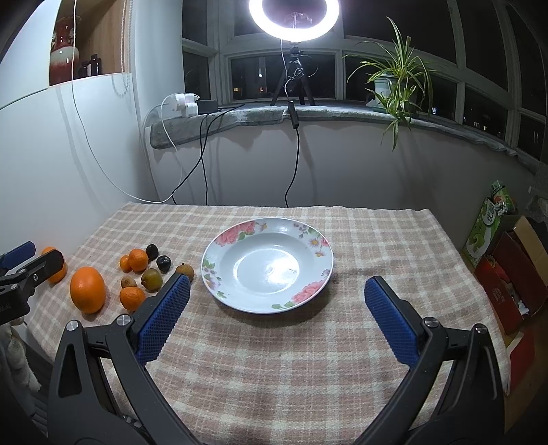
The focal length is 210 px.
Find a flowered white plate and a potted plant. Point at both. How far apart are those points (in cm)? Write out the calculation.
Flowered white plate: pixel (267, 265), depth ≈ 29.9 cm
Potted plant: pixel (404, 73), depth ≈ 36.6 cm
Gap in the image plane ≈ 54.8 cm
Depth gap = 36.6 − 29.9 = 6.7 cm
Distance = √(gap in the image plane² + depth gap²) = √(54.8² + 6.7²) = 55.2 cm
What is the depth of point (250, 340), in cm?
20.3
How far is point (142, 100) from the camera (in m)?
0.505
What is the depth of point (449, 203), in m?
0.522
